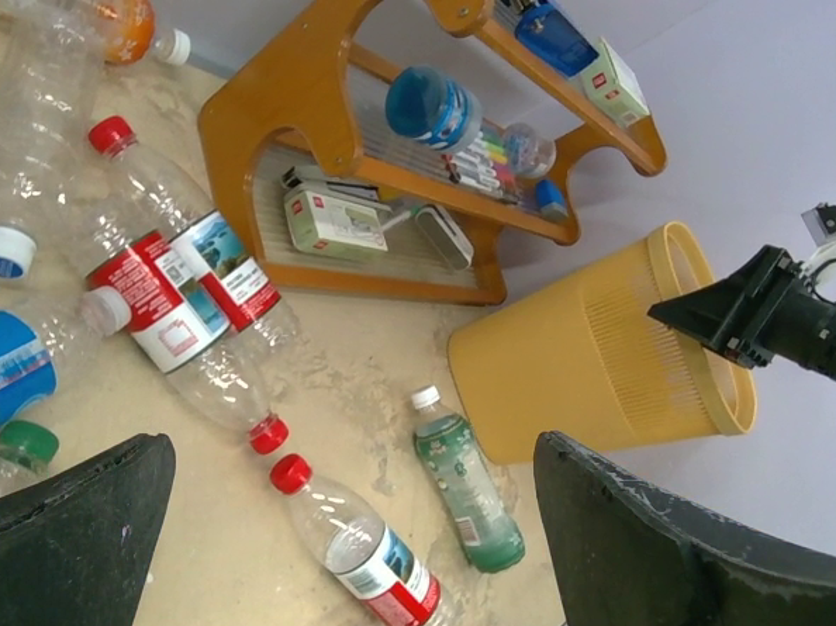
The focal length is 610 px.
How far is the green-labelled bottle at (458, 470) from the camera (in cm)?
67.8
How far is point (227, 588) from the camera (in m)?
0.462
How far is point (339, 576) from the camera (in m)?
0.523
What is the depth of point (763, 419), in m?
0.765
